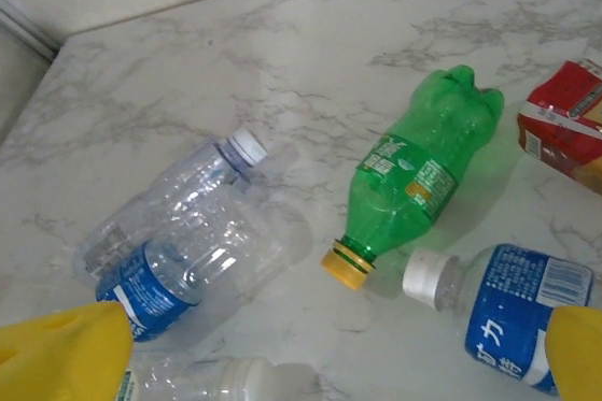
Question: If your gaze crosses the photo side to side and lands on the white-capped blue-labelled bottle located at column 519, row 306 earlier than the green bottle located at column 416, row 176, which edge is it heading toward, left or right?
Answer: Left

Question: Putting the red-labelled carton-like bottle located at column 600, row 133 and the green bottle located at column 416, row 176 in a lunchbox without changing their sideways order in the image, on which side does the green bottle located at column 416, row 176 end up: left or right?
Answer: Left

